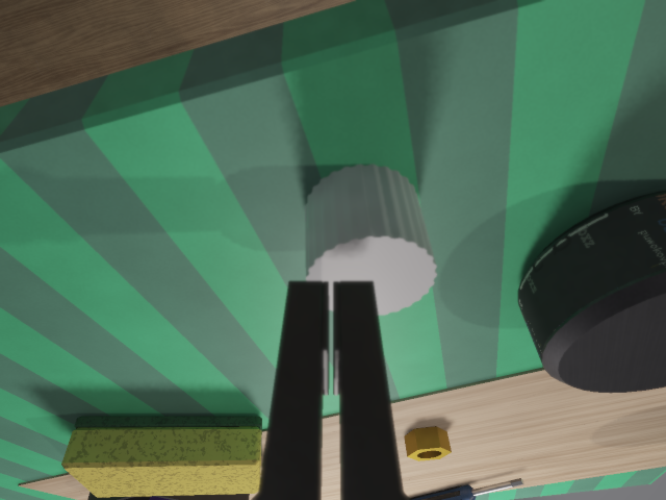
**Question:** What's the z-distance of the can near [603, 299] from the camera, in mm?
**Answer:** Approx. 129mm

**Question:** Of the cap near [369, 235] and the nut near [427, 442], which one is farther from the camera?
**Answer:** The nut

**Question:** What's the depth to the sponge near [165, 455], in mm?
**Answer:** Approx. 238mm

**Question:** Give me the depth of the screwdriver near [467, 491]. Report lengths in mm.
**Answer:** Approx. 401mm

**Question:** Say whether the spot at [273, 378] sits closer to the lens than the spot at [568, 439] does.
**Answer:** Yes

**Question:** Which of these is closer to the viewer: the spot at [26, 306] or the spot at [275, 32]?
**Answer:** The spot at [275, 32]

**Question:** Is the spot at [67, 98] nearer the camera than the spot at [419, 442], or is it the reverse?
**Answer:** The spot at [67, 98]

